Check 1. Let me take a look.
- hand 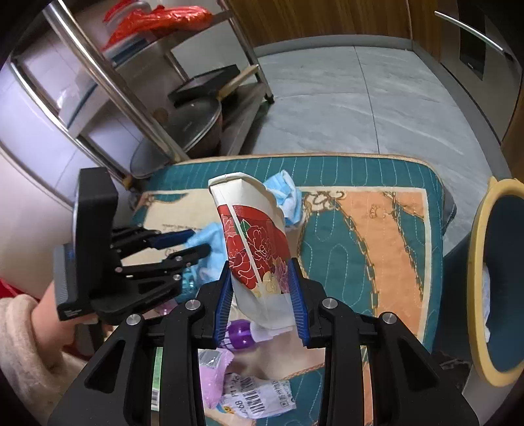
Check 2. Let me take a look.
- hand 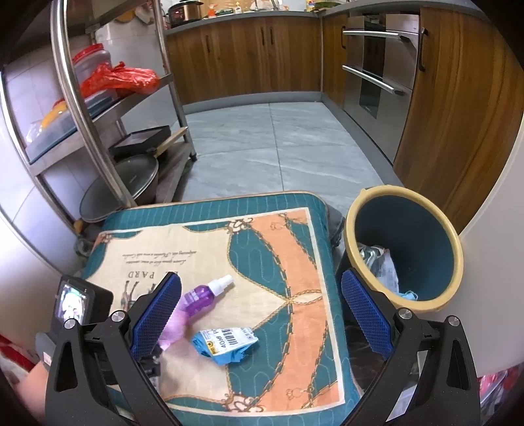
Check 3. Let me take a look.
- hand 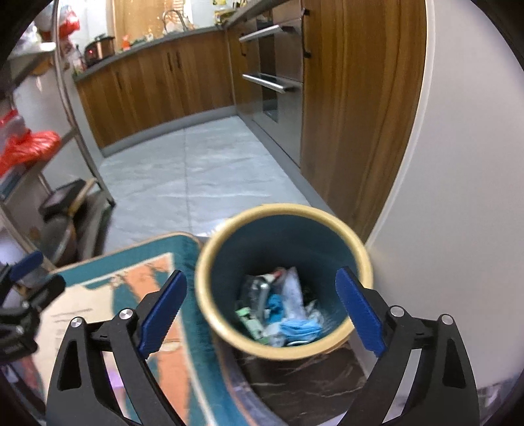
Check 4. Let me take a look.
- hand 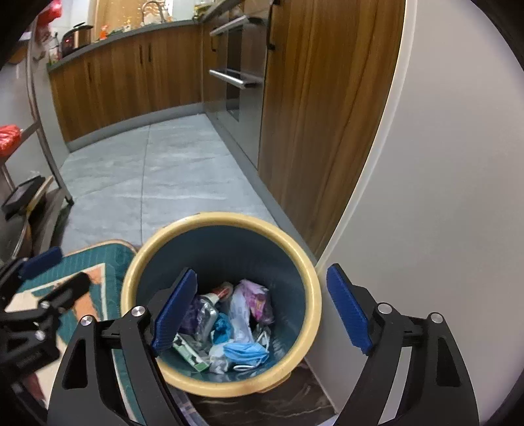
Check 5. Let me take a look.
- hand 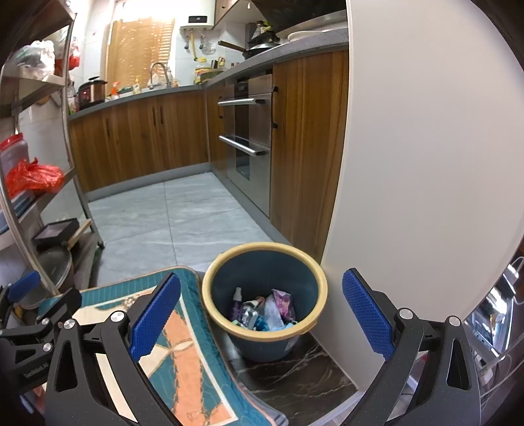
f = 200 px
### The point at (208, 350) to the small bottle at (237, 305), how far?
Close to 205 mm.

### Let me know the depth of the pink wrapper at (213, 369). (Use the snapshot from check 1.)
131 mm from the camera.

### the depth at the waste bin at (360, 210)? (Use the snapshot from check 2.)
Looks like 336 mm.

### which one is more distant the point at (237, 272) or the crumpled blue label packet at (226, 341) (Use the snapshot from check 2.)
The point at (237, 272) sits farther back.

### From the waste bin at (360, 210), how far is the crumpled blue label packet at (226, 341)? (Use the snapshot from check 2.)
I get 302 mm.

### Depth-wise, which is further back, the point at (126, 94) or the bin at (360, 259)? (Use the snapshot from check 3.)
The point at (126, 94) is farther.

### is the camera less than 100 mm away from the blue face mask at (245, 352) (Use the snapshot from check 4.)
no

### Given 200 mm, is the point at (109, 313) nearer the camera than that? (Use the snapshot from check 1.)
yes

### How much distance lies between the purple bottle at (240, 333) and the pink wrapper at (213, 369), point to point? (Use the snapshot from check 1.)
Straight line: 45 mm.

